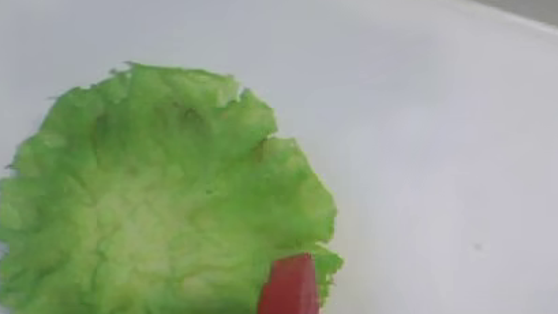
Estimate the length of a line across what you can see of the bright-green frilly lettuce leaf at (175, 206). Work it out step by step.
Actual size ≈ 10.9 cm
Edge pixels: (10, 311), (282, 139)
Size in the image = √((282 - 10)² + (311 - 139)²) = 322 px
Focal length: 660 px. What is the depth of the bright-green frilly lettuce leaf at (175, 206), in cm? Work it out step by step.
Depth = focal length · actual size / size in the image = 660 · 10.9 / 322 = 22.3 cm
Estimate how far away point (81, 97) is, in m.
0.231
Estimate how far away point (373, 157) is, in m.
0.249
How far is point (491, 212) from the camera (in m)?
0.244
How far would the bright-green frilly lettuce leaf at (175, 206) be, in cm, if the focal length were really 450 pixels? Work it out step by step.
Depth = focal length · actual size / size in the image = 450 · 10.9 / 322 = 15.2 cm
